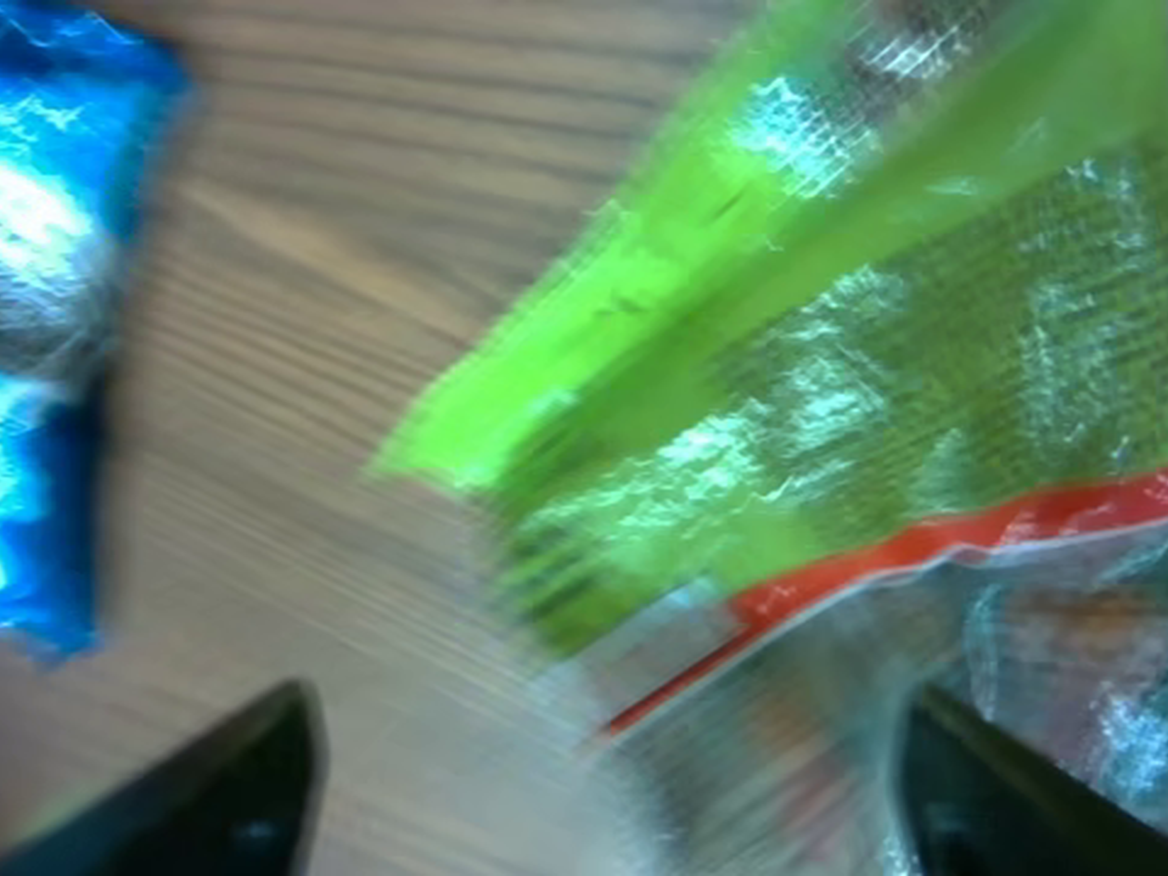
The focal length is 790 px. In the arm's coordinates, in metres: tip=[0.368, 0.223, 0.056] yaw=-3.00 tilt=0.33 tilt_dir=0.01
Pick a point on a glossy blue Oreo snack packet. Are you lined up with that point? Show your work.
Glossy blue Oreo snack packet: at (3, 96)
Where the gripper would land: (702, 519)
Error right in the picture ~ -0.137 m
Error up in the picture ~ 0.072 m
Picture right, in the arm's axes = (cos(yaw), sin(yaw)) = (cos(-3.00), sin(-3.00)) = (-0.990, -0.141)
Picture up, in the arm's axes = (-sin(yaw), cos(yaw)) = (0.141, -0.990)
Move = error right * picture right + error up * picture up = -0.137 * (-0.990, -0.141) + 0.072 * (0.141, -0.990) = (0.146, -0.052) m
Target = tip + move = (0.368, 0.223) + (0.146, -0.052) = (0.514, 0.171) m
Length of the move = sqrt(0.146**2 + (-0.052)**2) = 0.155 m
Lined up (within 0.02 m)? 0.155 >= 0.02, so no
